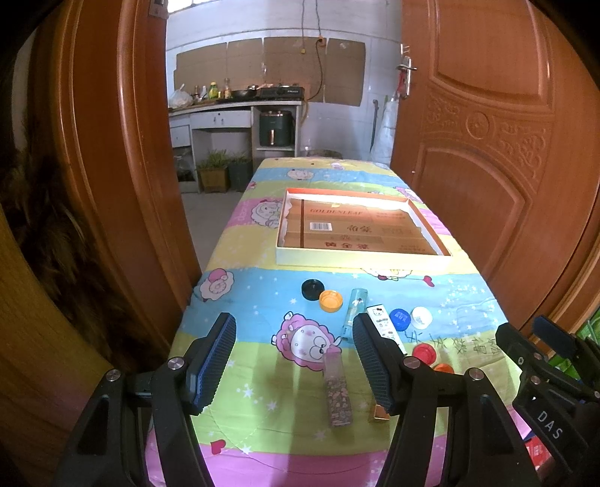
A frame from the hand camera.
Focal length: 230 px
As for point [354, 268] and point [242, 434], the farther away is point [354, 268].
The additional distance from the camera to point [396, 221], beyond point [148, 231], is 0.26m.
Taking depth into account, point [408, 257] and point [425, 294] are 0.06m apart.
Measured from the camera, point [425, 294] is 0.31m away.
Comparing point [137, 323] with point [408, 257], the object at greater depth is point [408, 257].
